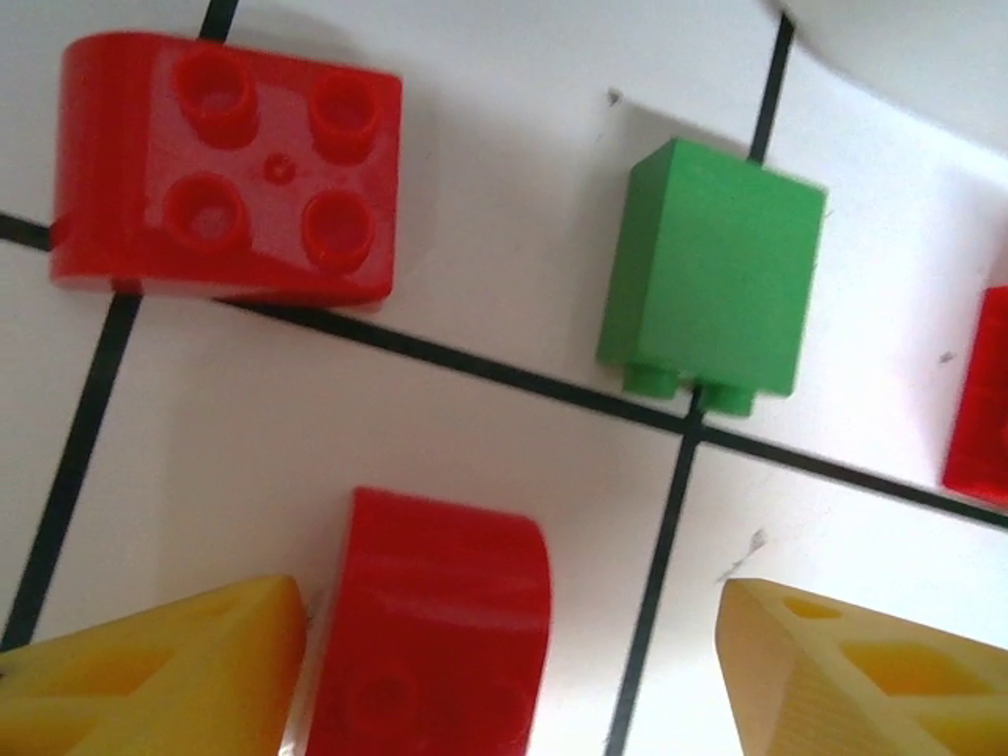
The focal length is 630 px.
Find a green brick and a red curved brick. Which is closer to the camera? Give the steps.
Green brick: at (717, 276), depth ≈ 10.4 cm
Red curved brick: at (426, 629), depth ≈ 7.5 cm
Comparison: 7.5 < 10.4
Answer: red curved brick
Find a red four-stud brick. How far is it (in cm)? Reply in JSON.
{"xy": [230, 166], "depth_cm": 8.1}
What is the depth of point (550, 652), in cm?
11.2
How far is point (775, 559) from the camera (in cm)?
12.5
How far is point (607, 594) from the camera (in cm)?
11.5
